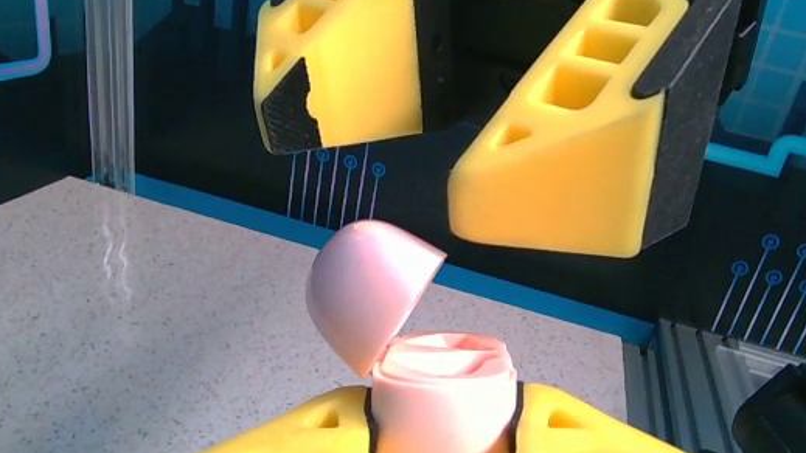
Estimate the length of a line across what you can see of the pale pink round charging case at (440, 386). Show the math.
True size ≈ 2.0 cm
Edge pixels: (371, 409), (512, 363)
Size in the image = √((512 − 371)² + (409 − 363)²) = 148 px
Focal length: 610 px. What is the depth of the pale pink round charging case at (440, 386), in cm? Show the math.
Distance = focal length × true size / size in the image = 610 × 2.0 / 148 = 8.2 cm
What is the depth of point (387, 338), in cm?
8.7
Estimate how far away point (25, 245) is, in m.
0.61
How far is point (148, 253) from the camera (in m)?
0.64
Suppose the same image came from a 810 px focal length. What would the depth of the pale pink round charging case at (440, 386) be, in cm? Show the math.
Distance = focal length × true size / size in the image = 810 × 2.0 / 148 = 10.9 cm
